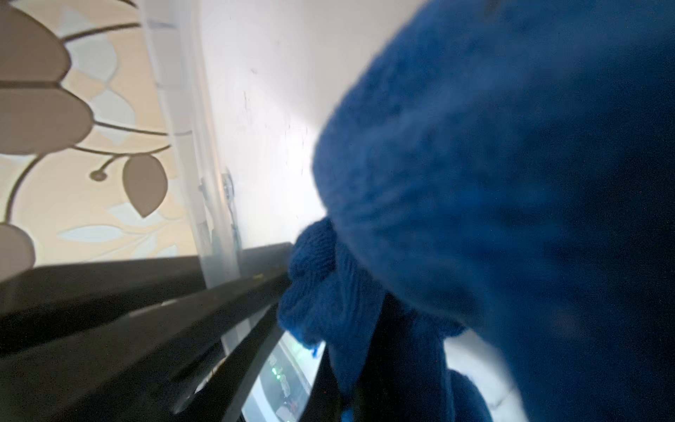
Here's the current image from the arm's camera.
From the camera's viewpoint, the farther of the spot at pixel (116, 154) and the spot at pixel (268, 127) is the spot at pixel (116, 154).
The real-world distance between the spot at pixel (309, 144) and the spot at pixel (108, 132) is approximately 43 cm.
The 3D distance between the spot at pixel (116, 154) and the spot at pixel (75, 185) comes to 8 cm.
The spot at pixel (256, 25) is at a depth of 16 cm.
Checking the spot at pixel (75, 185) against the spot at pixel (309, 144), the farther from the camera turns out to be the spot at pixel (75, 185).
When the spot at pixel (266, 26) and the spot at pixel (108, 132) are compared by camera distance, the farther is the spot at pixel (108, 132).
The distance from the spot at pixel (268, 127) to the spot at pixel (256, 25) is 6 cm.
